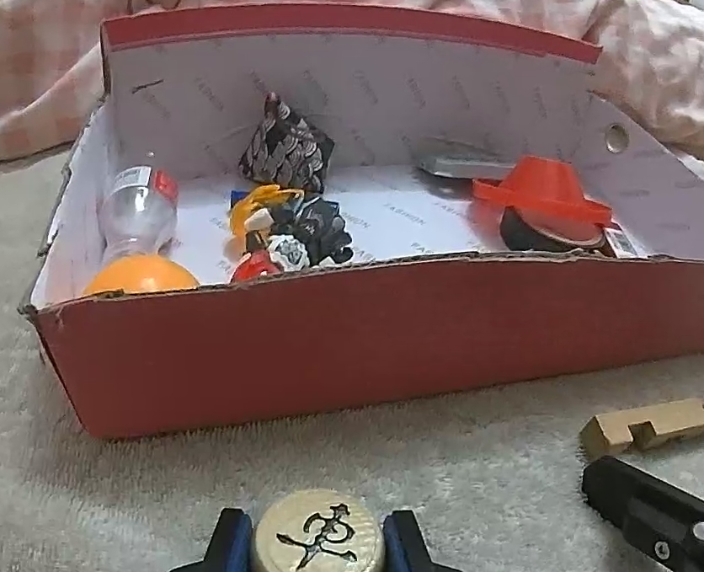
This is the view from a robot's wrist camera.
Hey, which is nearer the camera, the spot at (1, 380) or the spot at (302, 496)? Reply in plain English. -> The spot at (302, 496) is closer to the camera.
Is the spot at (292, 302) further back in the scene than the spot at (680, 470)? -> no
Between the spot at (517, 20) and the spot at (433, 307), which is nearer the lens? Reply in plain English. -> The spot at (433, 307) sits closer.
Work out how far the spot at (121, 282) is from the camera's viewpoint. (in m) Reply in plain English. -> 0.124 m.
